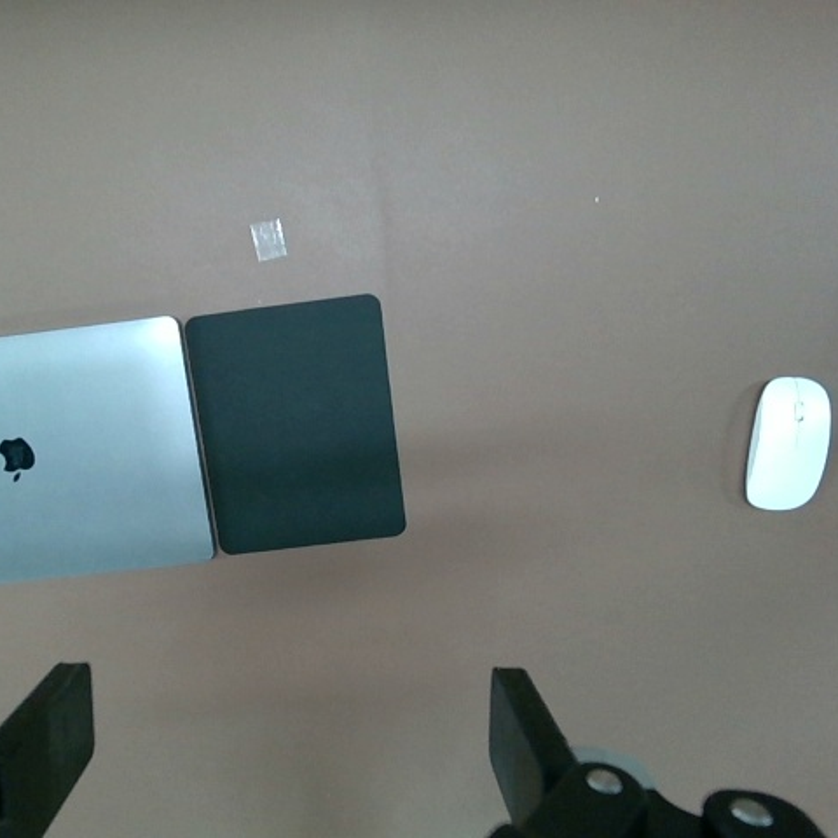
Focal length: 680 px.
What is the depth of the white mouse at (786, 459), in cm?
56.8
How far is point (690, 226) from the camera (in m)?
0.543
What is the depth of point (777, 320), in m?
0.554
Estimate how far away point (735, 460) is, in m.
0.573
